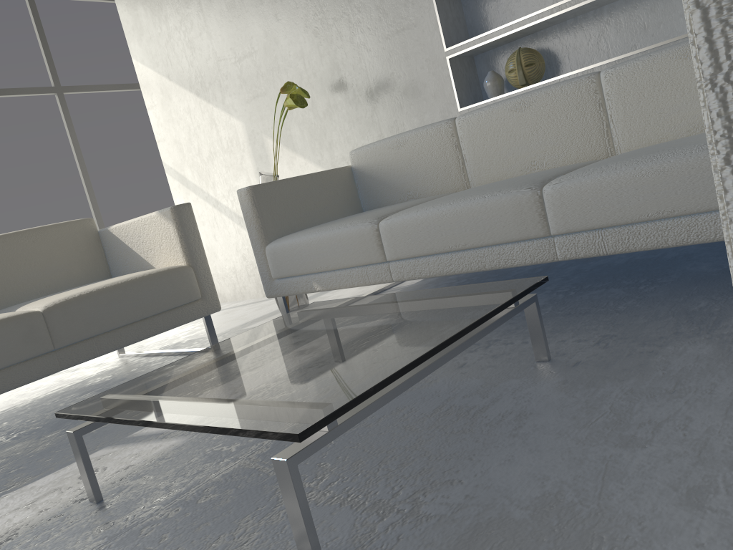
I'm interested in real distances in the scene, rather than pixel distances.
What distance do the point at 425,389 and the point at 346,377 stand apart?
0.47 m

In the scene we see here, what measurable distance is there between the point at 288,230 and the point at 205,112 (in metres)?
1.56

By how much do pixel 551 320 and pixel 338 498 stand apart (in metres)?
0.92

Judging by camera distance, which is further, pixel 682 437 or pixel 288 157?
pixel 288 157

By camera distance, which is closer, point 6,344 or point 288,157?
point 6,344

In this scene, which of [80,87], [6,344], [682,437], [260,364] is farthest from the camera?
[80,87]

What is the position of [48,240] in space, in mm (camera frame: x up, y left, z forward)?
(140, 1307, 2607)

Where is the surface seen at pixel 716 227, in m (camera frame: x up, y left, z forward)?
(0.11, -0.79, 1.44)

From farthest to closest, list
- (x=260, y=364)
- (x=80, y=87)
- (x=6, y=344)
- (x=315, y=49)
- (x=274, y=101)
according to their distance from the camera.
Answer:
1. (x=80, y=87)
2. (x=274, y=101)
3. (x=315, y=49)
4. (x=6, y=344)
5. (x=260, y=364)

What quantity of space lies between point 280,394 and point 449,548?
1.12 feet

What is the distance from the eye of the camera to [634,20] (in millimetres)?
2373

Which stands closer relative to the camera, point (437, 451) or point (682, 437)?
point (682, 437)

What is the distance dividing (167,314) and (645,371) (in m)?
1.68

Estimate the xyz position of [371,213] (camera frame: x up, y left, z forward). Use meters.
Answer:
(0.22, -0.02, 2.28)

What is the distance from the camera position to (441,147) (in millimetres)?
2509

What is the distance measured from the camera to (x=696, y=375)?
1131 millimetres

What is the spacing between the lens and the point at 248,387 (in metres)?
1.09

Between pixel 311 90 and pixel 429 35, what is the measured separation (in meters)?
0.73

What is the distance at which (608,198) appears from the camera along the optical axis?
1.55 meters

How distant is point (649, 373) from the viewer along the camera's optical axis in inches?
47.0

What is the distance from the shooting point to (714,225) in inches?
56.6

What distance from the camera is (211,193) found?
387cm

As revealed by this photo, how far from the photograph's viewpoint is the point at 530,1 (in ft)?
8.51
